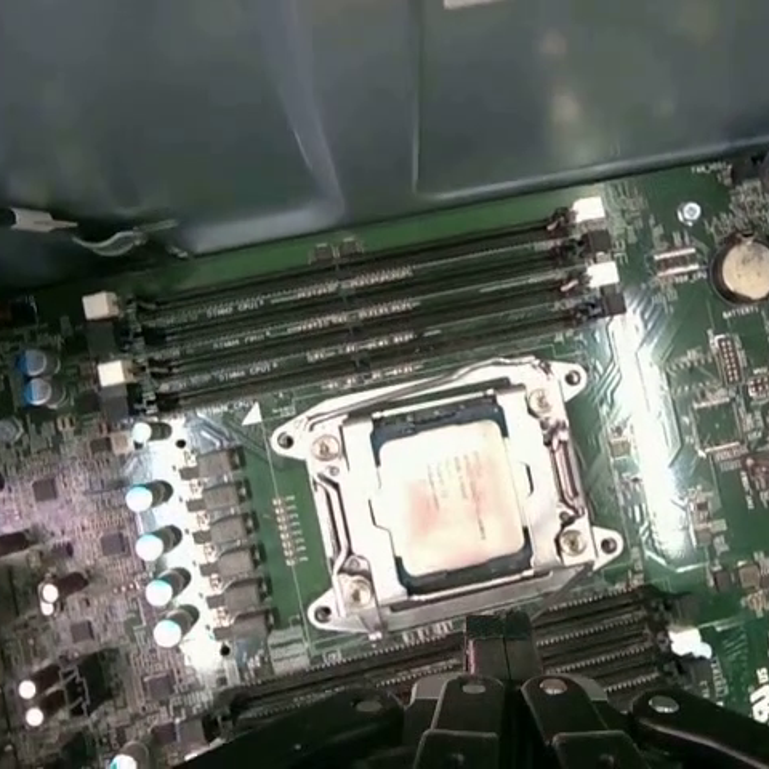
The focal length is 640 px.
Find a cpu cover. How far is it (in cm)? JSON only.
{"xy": [550, 420], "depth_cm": 20.3}
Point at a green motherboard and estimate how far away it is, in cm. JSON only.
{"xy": [707, 402], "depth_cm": 21.3}
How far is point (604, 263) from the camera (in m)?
0.194
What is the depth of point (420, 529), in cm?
19.6
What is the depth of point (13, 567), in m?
0.192
